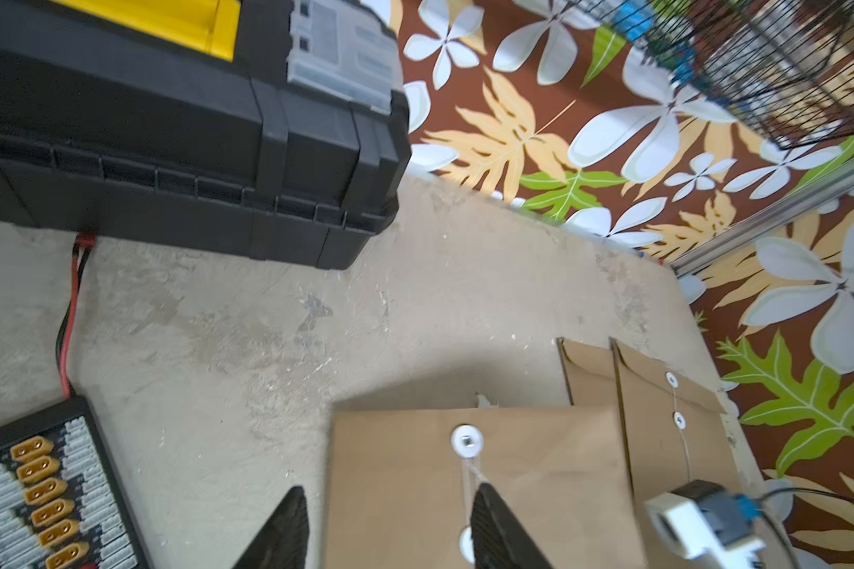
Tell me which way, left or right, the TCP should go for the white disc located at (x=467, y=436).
right
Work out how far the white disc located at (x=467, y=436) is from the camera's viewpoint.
around 0.264 m
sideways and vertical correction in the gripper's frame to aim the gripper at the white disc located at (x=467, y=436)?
right: 0.054 m; down: 0.113 m
